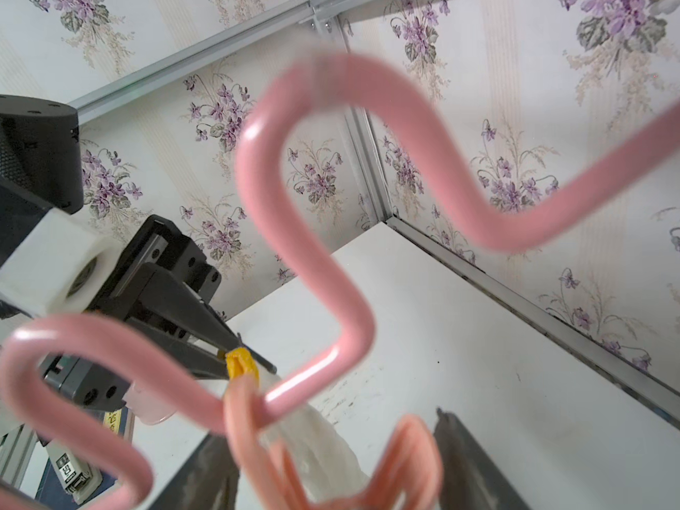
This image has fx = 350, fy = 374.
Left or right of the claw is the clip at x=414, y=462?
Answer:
Right.
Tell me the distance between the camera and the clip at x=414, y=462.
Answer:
Around 0.083 meters.
